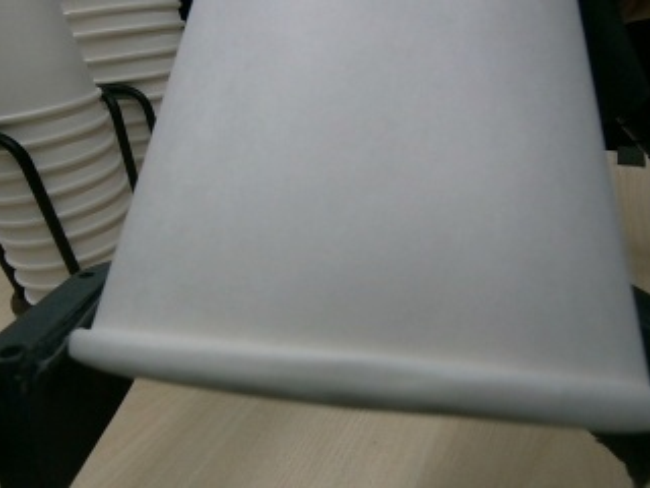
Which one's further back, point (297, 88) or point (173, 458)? Point (173, 458), I'd say.
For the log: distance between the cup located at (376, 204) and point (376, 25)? 2.6 cm
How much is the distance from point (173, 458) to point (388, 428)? It's about 9.7 cm.
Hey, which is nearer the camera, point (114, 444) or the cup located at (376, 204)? The cup located at (376, 204) is closest.
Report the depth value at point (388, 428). It's roughly 19.9 cm from the lens.
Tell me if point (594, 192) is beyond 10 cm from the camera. No
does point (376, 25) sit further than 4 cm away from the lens Yes
